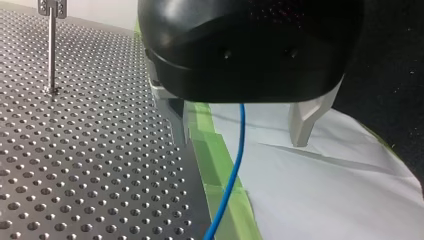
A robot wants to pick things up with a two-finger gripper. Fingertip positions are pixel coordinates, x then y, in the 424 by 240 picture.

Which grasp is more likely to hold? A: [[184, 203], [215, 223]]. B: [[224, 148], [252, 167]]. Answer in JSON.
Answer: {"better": "B", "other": "misses"}

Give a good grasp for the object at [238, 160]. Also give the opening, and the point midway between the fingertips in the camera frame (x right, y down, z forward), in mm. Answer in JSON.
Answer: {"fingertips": [[227, 154], [247, 161]], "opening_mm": 29, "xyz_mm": [30, 39, 409]}

